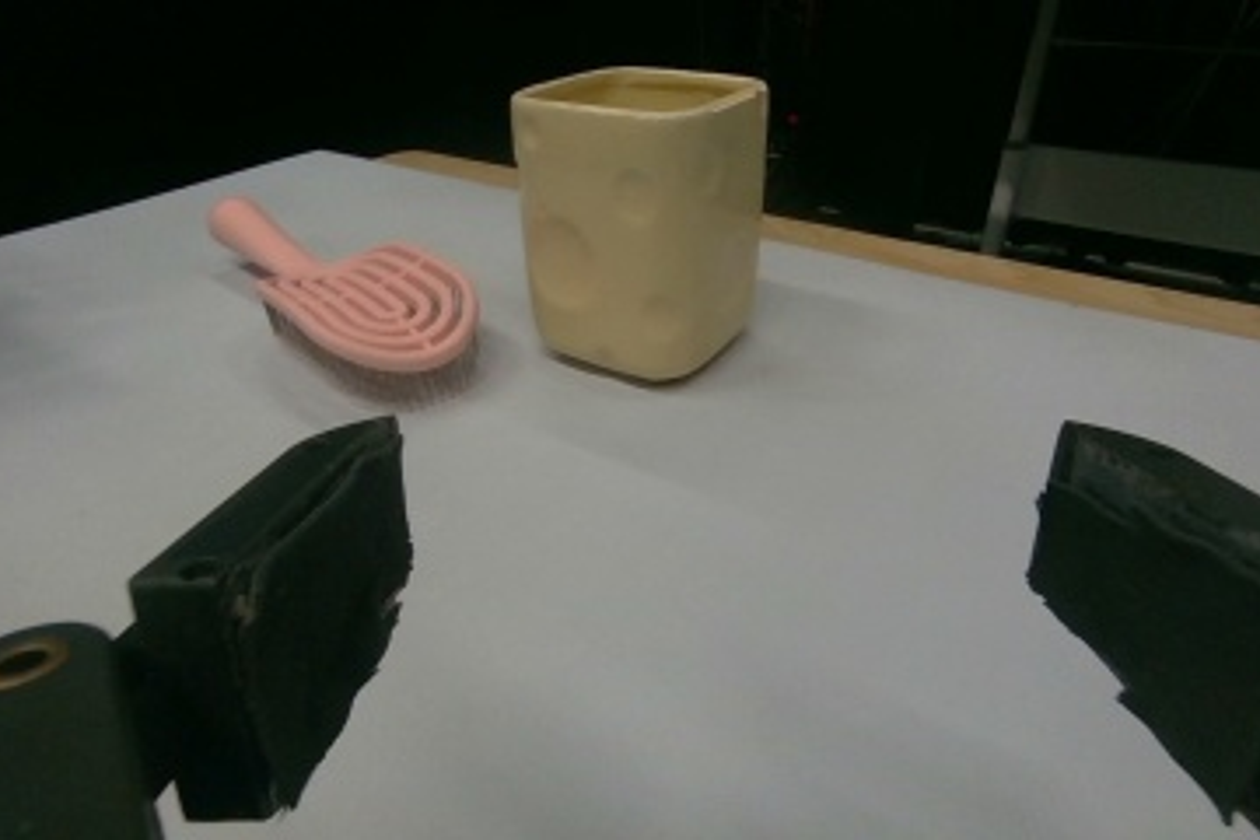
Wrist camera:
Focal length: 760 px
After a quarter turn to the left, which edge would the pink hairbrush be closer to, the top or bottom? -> Bottom
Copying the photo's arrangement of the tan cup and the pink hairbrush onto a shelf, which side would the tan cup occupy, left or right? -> Right
